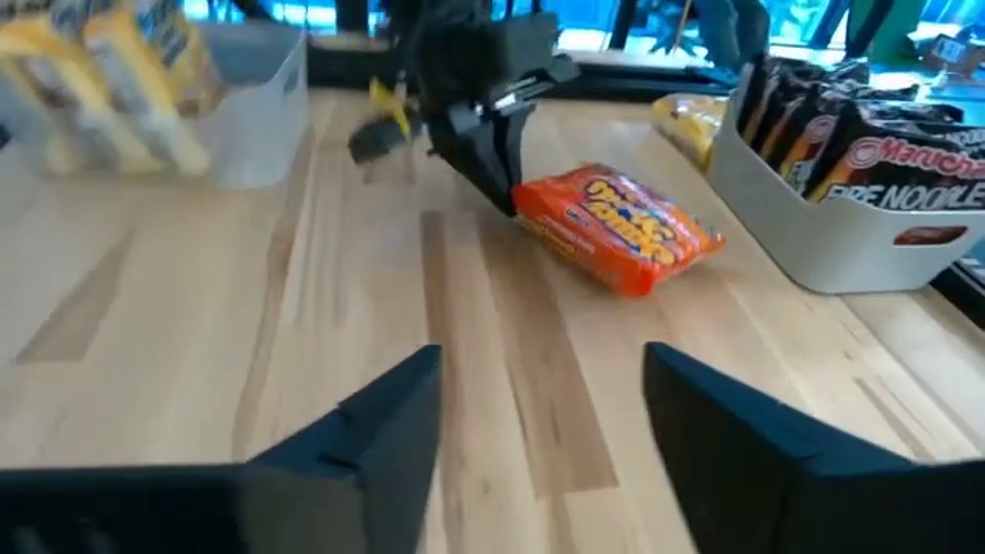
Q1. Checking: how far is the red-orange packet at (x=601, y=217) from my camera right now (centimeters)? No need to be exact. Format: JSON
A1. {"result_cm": 34}

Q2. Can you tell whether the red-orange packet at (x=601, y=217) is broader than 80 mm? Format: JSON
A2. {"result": true}

